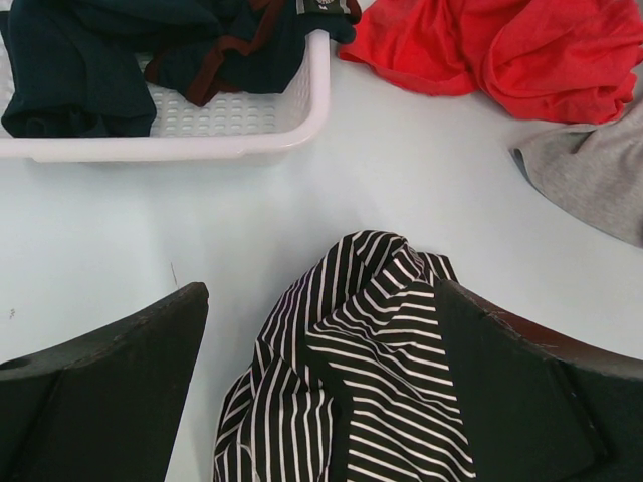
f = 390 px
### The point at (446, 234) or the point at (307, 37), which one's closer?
The point at (307, 37).

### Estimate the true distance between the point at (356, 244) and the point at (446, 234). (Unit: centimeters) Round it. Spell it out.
Twelve centimetres.

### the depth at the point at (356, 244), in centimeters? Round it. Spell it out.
Twenty-nine centimetres.

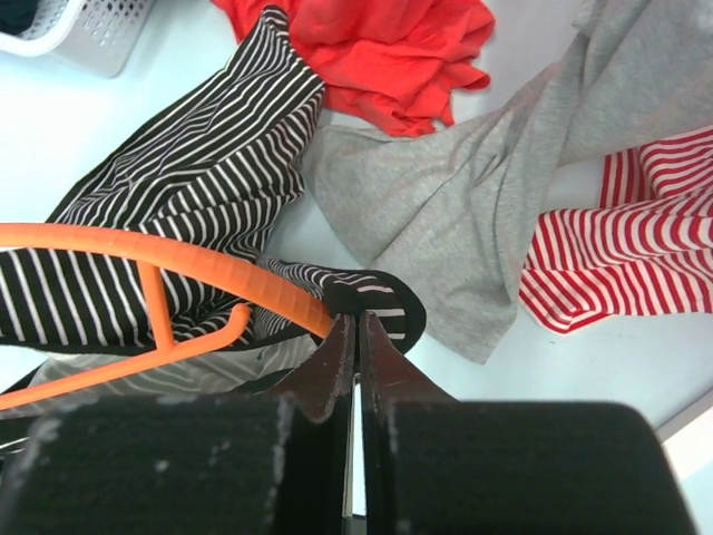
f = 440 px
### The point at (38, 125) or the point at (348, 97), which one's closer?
The point at (348, 97).

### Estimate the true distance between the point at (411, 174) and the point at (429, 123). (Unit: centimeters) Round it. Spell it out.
Five centimetres.

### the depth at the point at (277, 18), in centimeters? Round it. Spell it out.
Forty centimetres.

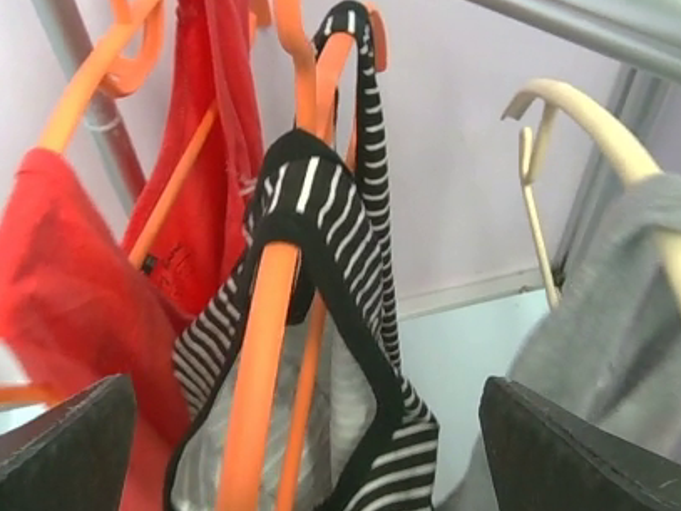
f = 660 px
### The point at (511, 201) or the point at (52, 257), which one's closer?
The point at (52, 257).

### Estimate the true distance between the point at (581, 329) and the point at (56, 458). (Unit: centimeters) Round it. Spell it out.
Seventeen centimetres.

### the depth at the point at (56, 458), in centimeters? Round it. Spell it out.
Ten centimetres.

